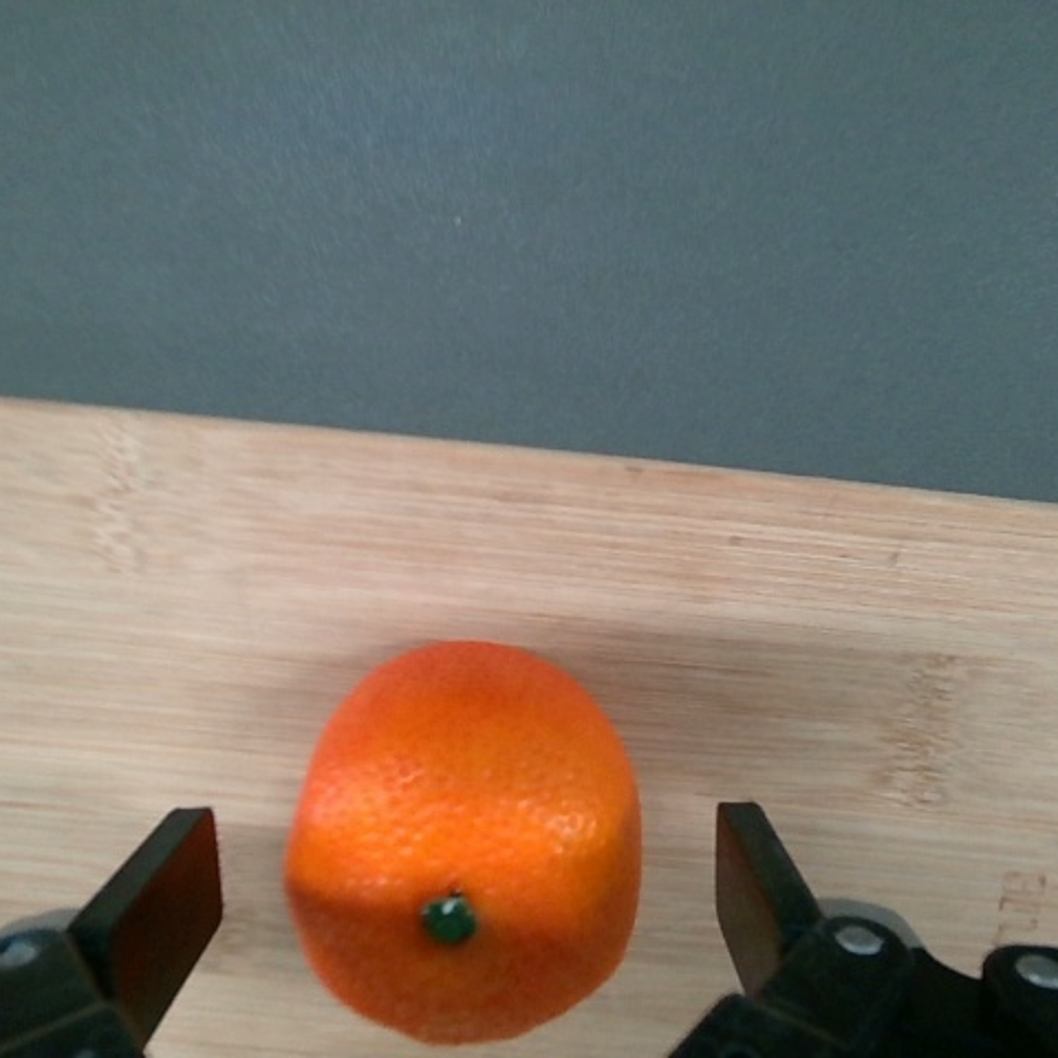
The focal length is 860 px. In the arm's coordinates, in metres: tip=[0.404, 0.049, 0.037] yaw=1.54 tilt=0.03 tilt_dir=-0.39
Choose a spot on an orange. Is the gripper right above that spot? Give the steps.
Orange: at (461, 860)
Where the gripper would land: (471, 861)
Gap right in the picture ≈ 0.002 m
Gap up in the picture ≈ 0.016 m
Picture right, in the arm's axes = (cos(yaw), sin(yaw)) = (cos(1.54), sin(1.54)) = (0.031, 1.000)
Picture up, in the arm's axes = (-sin(yaw), cos(yaw)) = (-1.000, 0.031)
Move = gap right * picture right + gap up * picture up = 0.002 * (0.031, 1.000) + 0.016 * (-1.000, 0.031) = (-0.016, 0.002) m
Goal = tip + move = (0.404, 0.049) + (-0.016, 0.002) = (0.388, 0.051) m
Length of the move = sqrt((-0.016)^2 + 0.002^2) = 0.016 m
Lined up (within 0.02 m)? 0.016 < 0.02, so yes
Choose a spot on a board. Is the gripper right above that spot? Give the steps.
Board: at (93, 618)
Where the gripper would land: (471, 861)
Gap right in the picture ≈ -0.084 m
Gap up in the picture ≈ 0.043 m
Picture right, in the arm's axes = (cos(yaw), sin(yaw)) = (cos(1.54), sin(1.54)) = (0.031, 1.000)
Picture up, in the arm's axes = (-sin(yaw), cos(yaw)) = (-1.000, 0.031)
Move = gap right * picture right + gap up * picture up = -0.084 * (0.031, 1.000) + 0.043 * (-1.000, 0.031) = (-0.046, -0.083) m
Goal = tip + move = (0.404, 0.049) + (-0.046, -0.083) = (0.358, -0.034) m
Length of the move = sqrt((-0.046)^2 + (-0.083)^2) = 0.095 m
Lined up (within 0.02 m)? 0.095 >= 0.02, so no
